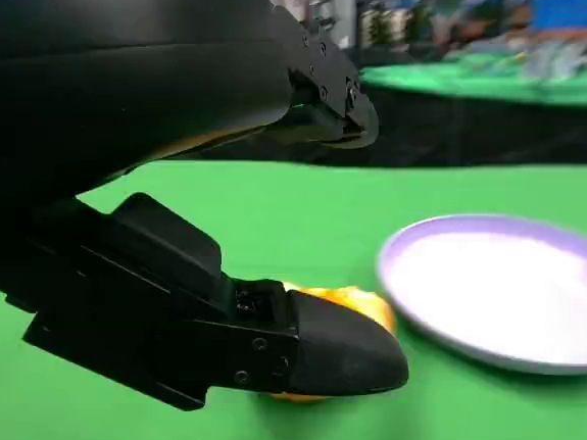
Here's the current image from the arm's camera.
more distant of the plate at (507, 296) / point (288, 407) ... plate at (507, 296)
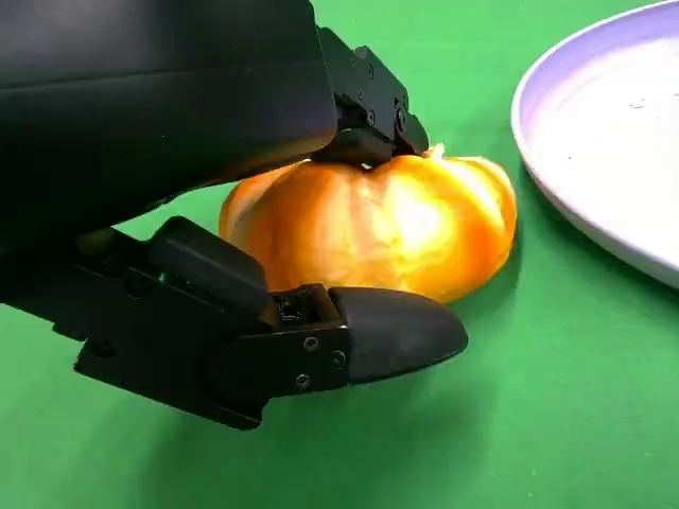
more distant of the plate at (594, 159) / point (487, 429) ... plate at (594, 159)
